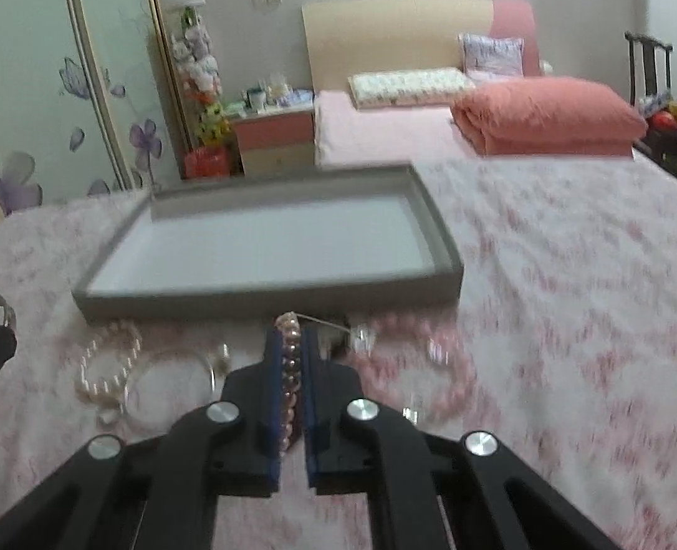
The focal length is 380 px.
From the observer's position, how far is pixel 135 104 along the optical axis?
63.86 inches

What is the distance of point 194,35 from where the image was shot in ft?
5.701

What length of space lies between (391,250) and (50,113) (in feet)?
4.630

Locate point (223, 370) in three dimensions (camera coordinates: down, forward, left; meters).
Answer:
(0.068, 0.255, 0.079)

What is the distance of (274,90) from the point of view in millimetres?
2034

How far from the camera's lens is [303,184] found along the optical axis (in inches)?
17.34

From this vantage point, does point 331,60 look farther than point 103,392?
Yes

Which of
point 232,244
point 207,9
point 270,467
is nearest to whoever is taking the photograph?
point 270,467

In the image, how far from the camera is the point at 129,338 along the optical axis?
0.282 meters

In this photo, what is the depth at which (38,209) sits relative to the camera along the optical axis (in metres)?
0.541

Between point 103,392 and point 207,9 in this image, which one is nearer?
point 103,392

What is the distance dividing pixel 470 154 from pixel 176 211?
115.1 centimetres

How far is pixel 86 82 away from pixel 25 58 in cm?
39.5

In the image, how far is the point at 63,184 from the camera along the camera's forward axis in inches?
44.89

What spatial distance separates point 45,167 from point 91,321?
1172mm

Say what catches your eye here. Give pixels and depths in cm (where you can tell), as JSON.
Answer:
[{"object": "grey empty tray", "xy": [268, 302], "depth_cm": 28.0}, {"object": "pink bead bracelet", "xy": [424, 373]}, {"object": "thin silver bangle", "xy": [168, 386]}, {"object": "pink pearl bracelet", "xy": [290, 367]}]

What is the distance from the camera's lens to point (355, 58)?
2.000 metres

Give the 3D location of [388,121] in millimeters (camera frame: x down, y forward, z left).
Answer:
(-686, 1627, -240)
